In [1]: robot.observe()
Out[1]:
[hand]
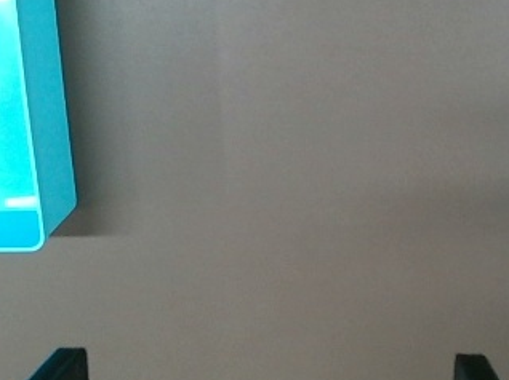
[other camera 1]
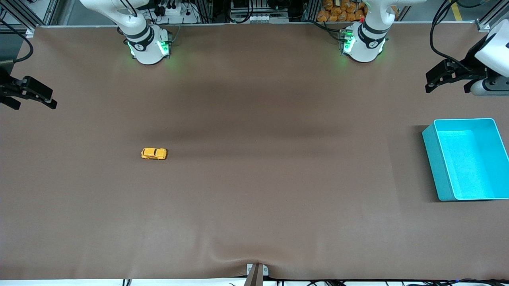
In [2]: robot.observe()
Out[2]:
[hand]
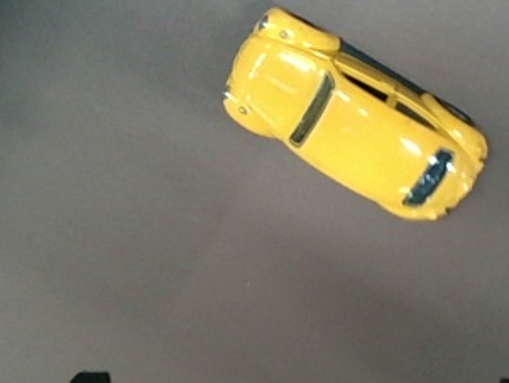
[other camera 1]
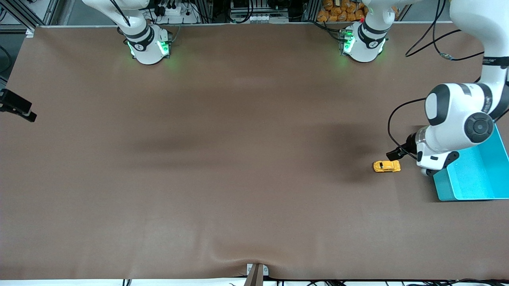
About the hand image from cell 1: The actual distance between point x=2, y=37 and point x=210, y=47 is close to 8.3 in.
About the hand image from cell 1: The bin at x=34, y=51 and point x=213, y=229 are 9.7 in apart.
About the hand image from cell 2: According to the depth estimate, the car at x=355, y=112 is 9.1 in from the camera.
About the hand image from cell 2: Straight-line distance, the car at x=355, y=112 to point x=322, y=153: 0.8 in.
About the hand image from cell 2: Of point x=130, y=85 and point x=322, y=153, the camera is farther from point x=130, y=85.
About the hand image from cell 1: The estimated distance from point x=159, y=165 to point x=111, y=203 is 2.7 in.
